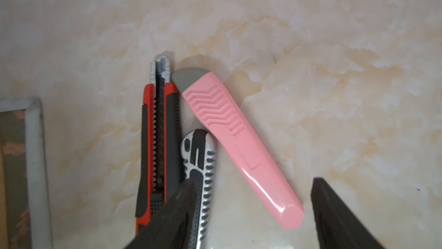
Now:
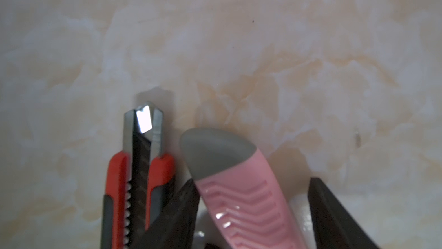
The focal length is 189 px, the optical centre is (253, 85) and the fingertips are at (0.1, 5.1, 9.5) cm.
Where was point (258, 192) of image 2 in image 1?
[213, 90]
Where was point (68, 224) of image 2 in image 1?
[122, 137]
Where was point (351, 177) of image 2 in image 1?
[275, 81]
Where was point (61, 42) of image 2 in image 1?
[117, 36]
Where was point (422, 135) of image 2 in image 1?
[309, 51]
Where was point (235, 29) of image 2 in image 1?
[203, 14]
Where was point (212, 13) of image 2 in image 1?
[191, 8]
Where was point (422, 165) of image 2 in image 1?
[313, 68]
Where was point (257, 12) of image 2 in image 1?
[213, 4]
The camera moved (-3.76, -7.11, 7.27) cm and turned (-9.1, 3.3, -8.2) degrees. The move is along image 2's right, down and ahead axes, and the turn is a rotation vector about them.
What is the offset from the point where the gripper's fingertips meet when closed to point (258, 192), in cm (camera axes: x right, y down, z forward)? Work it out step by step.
Same point in image 1: (213, 90)
Lens distortion: small
With the camera's turn undone = (213, 90) rotated by (9.1, -3.3, 8.2) degrees = (203, 53)
Disparity in y = 53 - 192 = -139 px
Pixels from centre = 53 - 85 = -32 px
Depth = (focal length * move down - pixels from centre * move ahead) / disparity = (189 * (-7.11) - (-32) * 7.27) / (-139) = (-1343.79 - (-232.64)) / (-139) = -1111.15 / (-139) = 8.0 cm
Right of the camera ≈ 0.2 cm
Down from the camera ≈ 4.2 cm
Offset = (right, down, depth) - fingertips = (0.2, 4.2, 8.0) - (0.1, 5.1, 9.5) = (0.1, -0.9, -1.5) cm
Between the fingers? maybe
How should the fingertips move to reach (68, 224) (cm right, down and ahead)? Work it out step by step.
Same point in image 1: (122, 137)
Lens distortion: small
With the camera's turn undone = (122, 137) rotated by (9.1, -3.3, 8.2) degrees = (104, 87)
Disparity in y = 87 - 224 = -137 px
Pixels from centre = 87 - 85 = 2 px
Depth = (focal length * move down - pixels from centre * move ahead) / disparity = (189 * (-7.11) - 2 * 7.27) / (-137) = (-1343.79 - 14.54) / (-137) = -1358.33 / (-137) = 9.9 cm
Right of the camera ≈ -9.6 cm
Down from the camera ≈ 6.8 cm
Offset = (right, down, depth) - fingertips = (-9.6, 6.8, 9.9) - (0.1, 5.1, 9.5) = (-9.7, 1.7, 0.4) cm
Between the fingers? no
